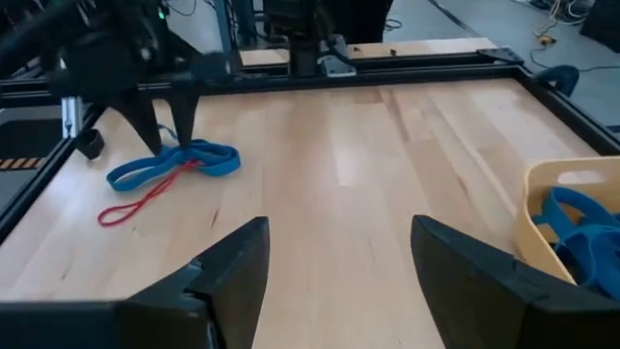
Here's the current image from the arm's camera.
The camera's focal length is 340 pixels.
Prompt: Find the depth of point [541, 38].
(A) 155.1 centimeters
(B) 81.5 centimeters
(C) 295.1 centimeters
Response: (C)

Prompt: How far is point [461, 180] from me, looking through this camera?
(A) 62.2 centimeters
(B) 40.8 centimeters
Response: (B)

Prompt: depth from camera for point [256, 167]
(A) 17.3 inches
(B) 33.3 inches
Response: (A)

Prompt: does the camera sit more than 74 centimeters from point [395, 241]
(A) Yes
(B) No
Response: (B)

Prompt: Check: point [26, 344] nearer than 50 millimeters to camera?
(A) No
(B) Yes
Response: (B)

